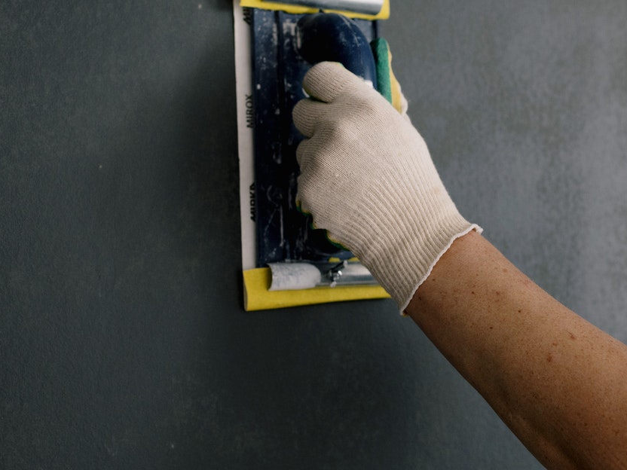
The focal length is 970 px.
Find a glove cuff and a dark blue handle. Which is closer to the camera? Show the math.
Glove cuff: pixel (424, 271), depth ≈ 57.9 cm
Dark blue handle: pixel (335, 44), depth ≈ 63.9 cm
Comparison: 57.9 < 63.9
Closer: glove cuff
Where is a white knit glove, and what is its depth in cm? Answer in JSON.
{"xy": [372, 181], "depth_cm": 59.0}
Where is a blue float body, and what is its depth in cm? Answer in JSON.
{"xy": [280, 128], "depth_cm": 68.0}
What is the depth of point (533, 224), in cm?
76.8
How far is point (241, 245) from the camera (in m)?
0.67
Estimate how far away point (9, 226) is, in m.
0.61
